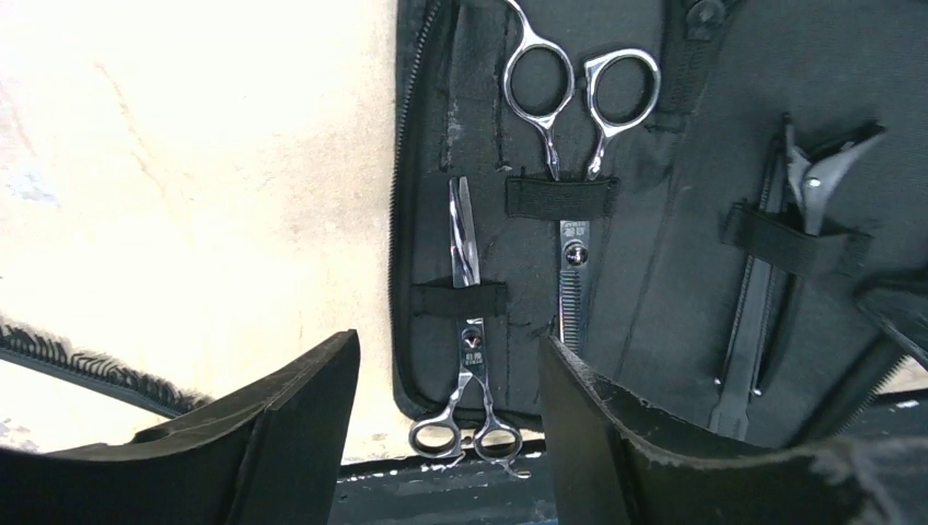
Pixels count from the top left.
<question>Work out how far the gripper fingertips are from the black case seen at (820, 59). Give it in cm. Leave out the unit.</question>
<answer>15.4</answer>
